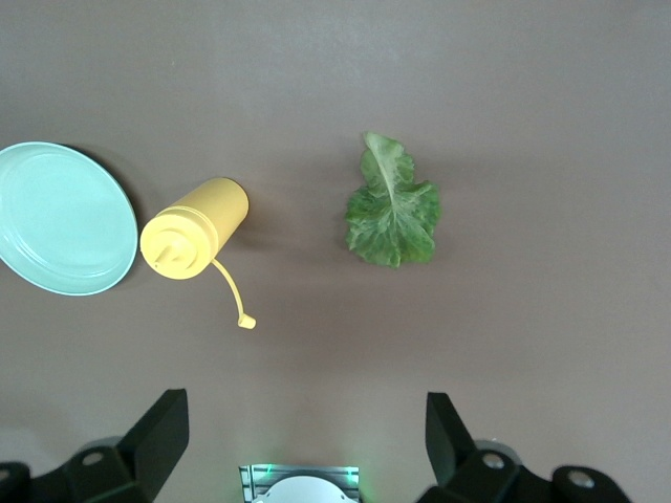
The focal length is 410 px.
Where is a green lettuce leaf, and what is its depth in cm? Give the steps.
Location: (392, 215)
Edges: (383, 264), (406, 155)
Size in the image = sqrt((406 - 383)^2 + (264 - 155)^2) = 111 px
Physical size: about 13.9 cm
Distance from the camera = focal length * physical size / size in the image = 410 * 13.9 / 111 = 51.3 cm
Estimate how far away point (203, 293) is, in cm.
55.7
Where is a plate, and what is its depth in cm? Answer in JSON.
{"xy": [68, 225], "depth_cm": 52.1}
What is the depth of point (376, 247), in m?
0.51
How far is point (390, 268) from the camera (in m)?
0.53
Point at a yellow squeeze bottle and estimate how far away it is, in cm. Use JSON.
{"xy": [182, 240], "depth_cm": 34.2}
